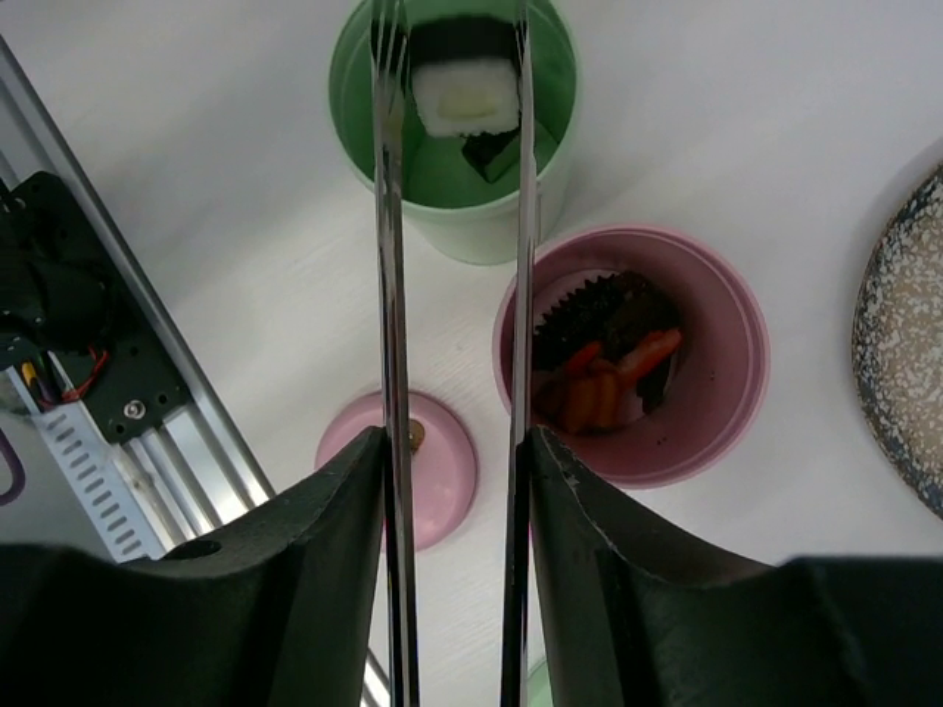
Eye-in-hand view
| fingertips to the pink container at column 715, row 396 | 16.8 centimeters. |
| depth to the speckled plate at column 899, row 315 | 34.3 centimeters. |
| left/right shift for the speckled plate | 26.1 centimeters to the right. |
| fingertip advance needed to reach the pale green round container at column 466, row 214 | 11.3 centimeters. |
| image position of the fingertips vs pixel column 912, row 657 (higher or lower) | Higher. |
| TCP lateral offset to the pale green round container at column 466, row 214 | 0.2 centimeters to the right. |
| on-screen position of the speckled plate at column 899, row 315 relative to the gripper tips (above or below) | Above. |
